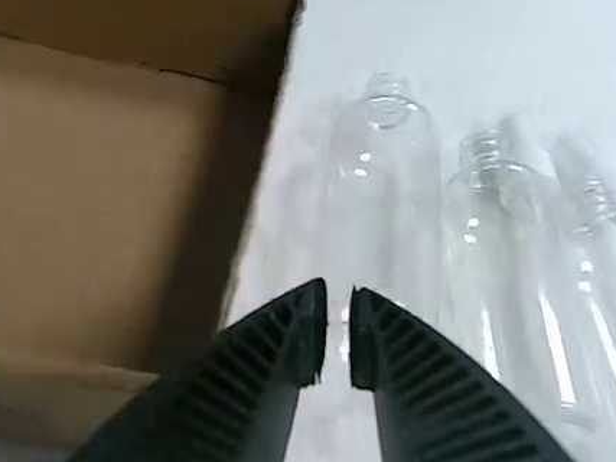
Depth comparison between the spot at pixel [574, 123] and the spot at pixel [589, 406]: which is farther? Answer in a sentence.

Seen from the camera, of the spot at pixel [574, 123] and the spot at pixel [589, 406] the further one is the spot at pixel [574, 123].

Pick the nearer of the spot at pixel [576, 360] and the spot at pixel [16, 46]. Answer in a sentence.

Looking at the spot at pixel [576, 360] and the spot at pixel [16, 46], the camera sits closer to the spot at pixel [576, 360].

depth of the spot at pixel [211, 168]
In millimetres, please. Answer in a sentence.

Looking through the camera, the spot at pixel [211, 168] is about 242 mm away.

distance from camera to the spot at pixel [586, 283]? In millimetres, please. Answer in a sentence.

The spot at pixel [586, 283] appears at a camera distance of 239 mm.

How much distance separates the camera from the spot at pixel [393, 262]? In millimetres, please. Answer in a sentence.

The distance between the camera and the spot at pixel [393, 262] comes out to 234 mm.

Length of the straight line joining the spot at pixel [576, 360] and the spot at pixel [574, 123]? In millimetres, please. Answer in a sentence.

The distance from the spot at pixel [576, 360] to the spot at pixel [574, 123] is 115 mm.

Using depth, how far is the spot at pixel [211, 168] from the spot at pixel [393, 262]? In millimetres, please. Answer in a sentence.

distance from the spot at pixel [211, 168] to the spot at pixel [393, 262] is roughly 75 mm

